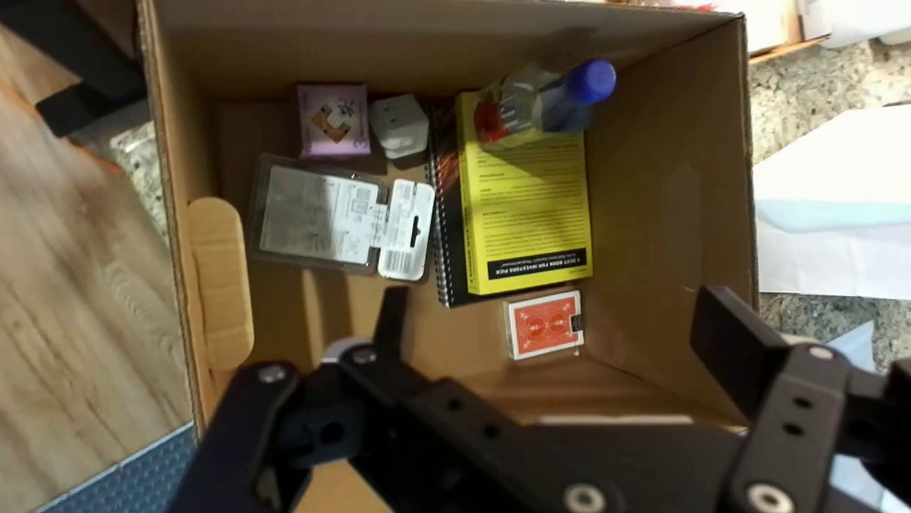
The width across the white block at (399, 127) works out to 55mm.
The purple carton at (332, 118) is approximately 59mm in width.
A straight line from the yellow book at (526, 206) to the blue cap at (594, 82) would be 203mm long.
